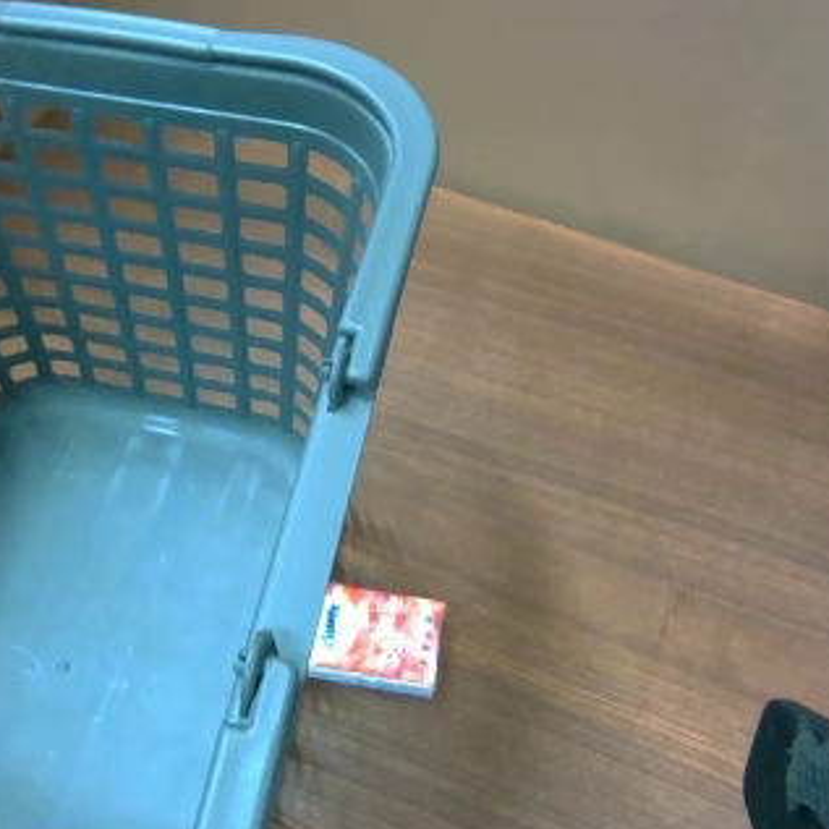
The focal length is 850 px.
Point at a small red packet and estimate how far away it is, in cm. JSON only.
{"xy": [380, 628], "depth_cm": 47.7}
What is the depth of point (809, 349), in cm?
62.7
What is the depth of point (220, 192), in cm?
40.1
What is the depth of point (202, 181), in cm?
41.5
